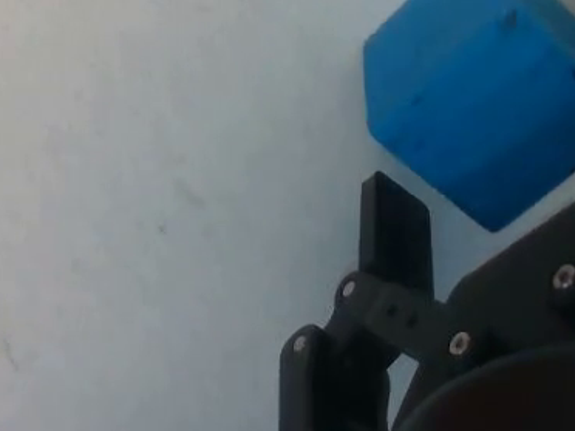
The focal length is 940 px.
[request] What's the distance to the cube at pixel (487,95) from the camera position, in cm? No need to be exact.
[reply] roughly 23 cm
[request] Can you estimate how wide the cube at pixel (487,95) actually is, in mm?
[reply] roughly 67 mm
